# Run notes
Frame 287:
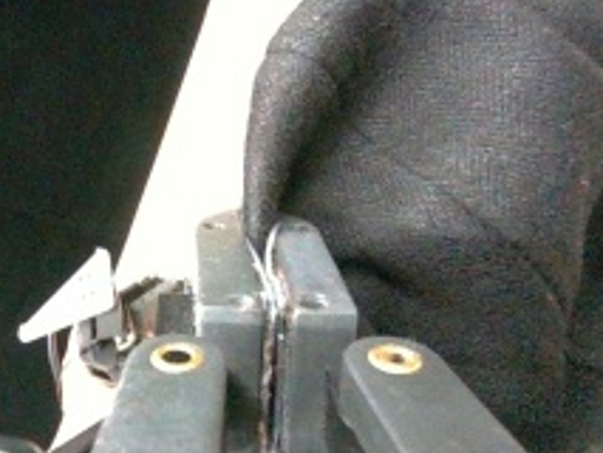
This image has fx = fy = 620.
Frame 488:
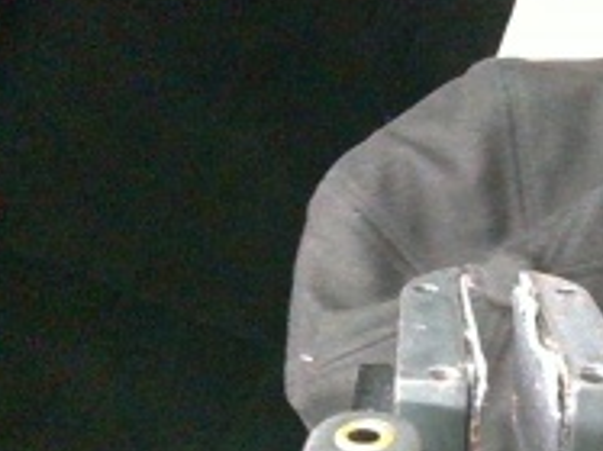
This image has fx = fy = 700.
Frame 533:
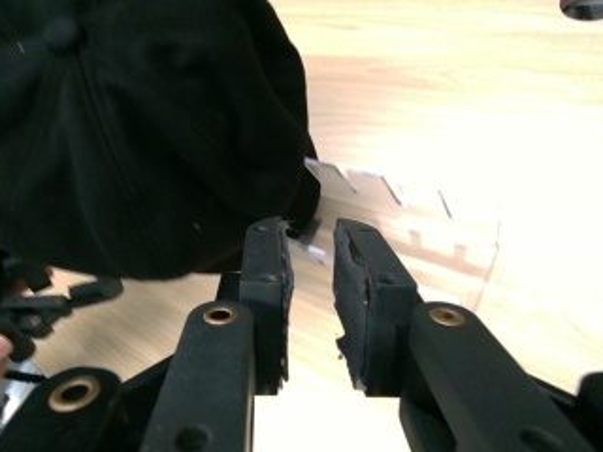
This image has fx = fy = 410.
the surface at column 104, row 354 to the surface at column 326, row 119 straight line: 1.1ft
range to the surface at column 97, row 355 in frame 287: 1.5ft
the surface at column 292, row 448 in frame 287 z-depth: 0.3ft
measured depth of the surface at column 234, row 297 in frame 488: 4.2ft
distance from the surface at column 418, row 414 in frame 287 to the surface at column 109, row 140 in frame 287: 4.5ft
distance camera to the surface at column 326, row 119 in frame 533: 1.4ft
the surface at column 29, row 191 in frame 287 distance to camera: 4.0ft
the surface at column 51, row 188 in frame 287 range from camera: 4.2ft
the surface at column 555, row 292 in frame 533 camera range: 0.9ft
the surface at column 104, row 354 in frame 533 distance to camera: 1.4ft
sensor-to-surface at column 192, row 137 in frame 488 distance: 3.9ft
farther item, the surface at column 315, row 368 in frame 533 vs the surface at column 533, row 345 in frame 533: the surface at column 315, row 368 in frame 533
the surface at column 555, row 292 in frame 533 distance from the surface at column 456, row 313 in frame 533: 0.8ft
